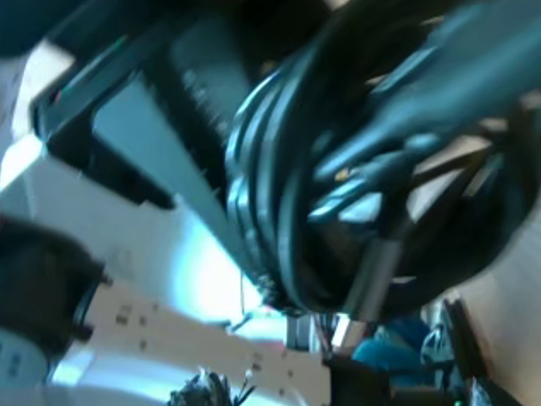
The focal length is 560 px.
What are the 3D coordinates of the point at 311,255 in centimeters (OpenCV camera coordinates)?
(1.0, 1.2, 12.5)

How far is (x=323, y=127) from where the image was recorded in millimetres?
107

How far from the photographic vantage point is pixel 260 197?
11.9 cm

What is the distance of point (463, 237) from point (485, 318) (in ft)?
1.250

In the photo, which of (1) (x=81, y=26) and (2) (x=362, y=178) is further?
(1) (x=81, y=26)

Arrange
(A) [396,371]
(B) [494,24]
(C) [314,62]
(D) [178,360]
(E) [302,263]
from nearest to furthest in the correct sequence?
(B) [494,24], (C) [314,62], (E) [302,263], (D) [178,360], (A) [396,371]

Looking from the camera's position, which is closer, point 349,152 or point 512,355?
point 349,152

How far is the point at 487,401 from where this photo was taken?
7.9 centimetres

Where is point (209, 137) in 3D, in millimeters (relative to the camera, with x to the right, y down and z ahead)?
(-16, -18, 153)

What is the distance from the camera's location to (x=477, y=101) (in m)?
0.084

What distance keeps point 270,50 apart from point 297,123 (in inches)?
2.63

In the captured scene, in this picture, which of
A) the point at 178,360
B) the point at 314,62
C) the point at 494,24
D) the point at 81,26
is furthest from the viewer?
the point at 178,360

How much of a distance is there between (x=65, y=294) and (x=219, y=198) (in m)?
0.279

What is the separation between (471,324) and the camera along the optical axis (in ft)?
1.646

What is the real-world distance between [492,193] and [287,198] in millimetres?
51

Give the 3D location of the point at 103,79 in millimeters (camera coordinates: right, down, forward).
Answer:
(-47, -36, 167)

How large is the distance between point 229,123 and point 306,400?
1.083 ft

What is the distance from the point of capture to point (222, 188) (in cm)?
15.0

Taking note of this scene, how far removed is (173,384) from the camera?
40.5cm

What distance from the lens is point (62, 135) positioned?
0.174 m

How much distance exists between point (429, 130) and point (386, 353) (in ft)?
1.493

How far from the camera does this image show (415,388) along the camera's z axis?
473 millimetres

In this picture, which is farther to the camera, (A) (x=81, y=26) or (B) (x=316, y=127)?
(A) (x=81, y=26)
